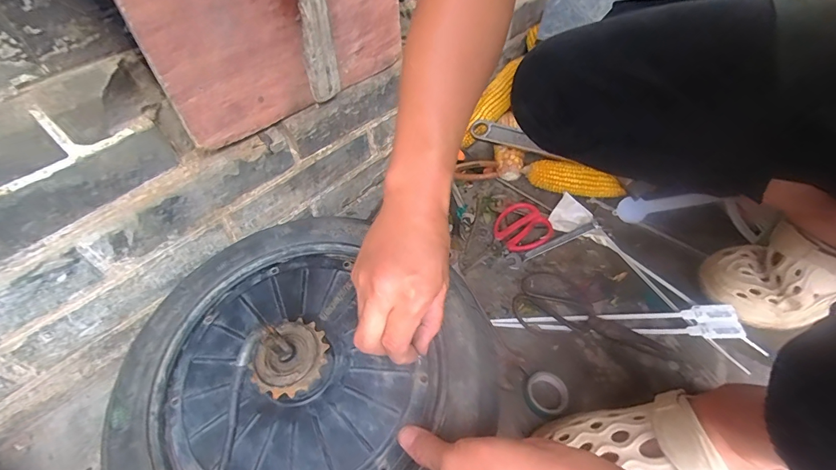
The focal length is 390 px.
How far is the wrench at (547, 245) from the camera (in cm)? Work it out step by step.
Edges: (507, 260), (598, 223)
Real size parallel to the image plane: about 15.0 cm
Size in pixels = sqrt((598 - 507)^2 + (260 - 223)^2) = 98 px
Depth = focal length * real size / size in pixels = 390 * 15.0 / 98 = 59.7 cm
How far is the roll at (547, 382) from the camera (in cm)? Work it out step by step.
Edges: (546, 371), (546, 418)
Real size parallel to the image plane: about 5.4 cm
Size in pixels = 418 - 371 = 47 px
Depth = focal length * real size / size in pixels = 390 * 5.4 / 47 = 44.8 cm
